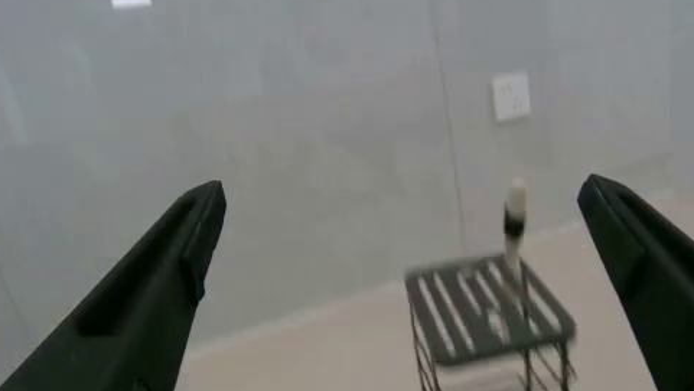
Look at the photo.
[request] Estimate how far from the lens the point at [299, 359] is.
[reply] 626 mm.
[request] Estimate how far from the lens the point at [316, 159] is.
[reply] 832 mm.
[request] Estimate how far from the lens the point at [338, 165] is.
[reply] 842 mm.
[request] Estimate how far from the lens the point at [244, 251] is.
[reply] 815 mm.
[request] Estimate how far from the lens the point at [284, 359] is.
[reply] 631 mm.
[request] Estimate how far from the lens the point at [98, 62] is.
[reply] 701 mm.
